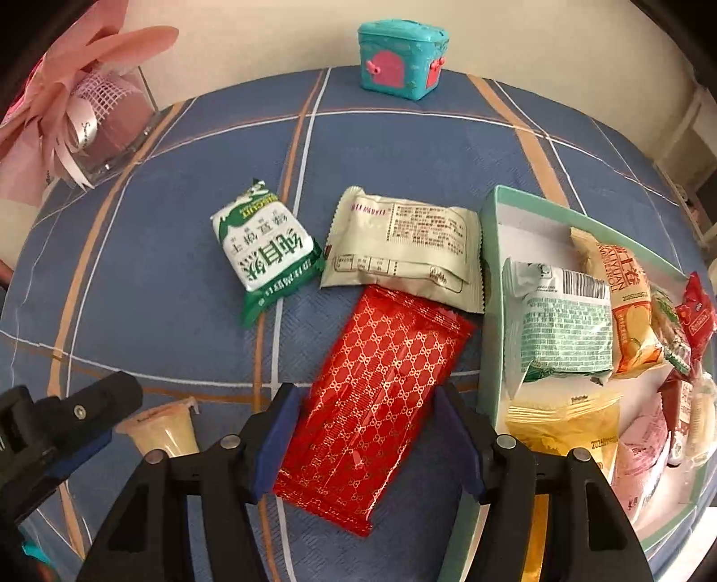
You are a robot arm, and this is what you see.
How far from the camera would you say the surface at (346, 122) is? Approximately 190mm
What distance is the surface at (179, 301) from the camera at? Approximately 140mm
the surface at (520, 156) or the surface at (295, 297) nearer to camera The surface at (295, 297)
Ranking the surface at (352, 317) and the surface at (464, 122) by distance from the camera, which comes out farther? The surface at (464, 122)
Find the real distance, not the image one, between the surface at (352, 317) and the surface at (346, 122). Approximately 174mm
